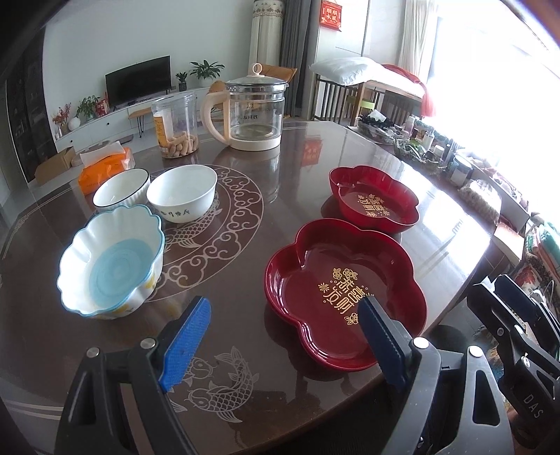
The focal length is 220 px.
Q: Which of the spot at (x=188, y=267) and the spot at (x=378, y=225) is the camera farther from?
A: The spot at (x=378, y=225).
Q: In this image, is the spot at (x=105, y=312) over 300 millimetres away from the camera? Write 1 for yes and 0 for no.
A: 0
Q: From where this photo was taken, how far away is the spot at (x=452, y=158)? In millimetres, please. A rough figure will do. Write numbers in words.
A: Six hundred seventy-five millimetres.
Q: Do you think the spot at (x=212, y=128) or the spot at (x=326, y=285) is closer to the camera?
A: The spot at (x=326, y=285).
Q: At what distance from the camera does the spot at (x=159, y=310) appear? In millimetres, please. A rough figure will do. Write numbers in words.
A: Two hundred seven millimetres.
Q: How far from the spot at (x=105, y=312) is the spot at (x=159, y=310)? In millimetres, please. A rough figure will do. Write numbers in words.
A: Sixty-nine millimetres.
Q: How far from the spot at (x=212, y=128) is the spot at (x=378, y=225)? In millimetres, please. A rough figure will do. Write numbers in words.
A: Four hundred ten millimetres.
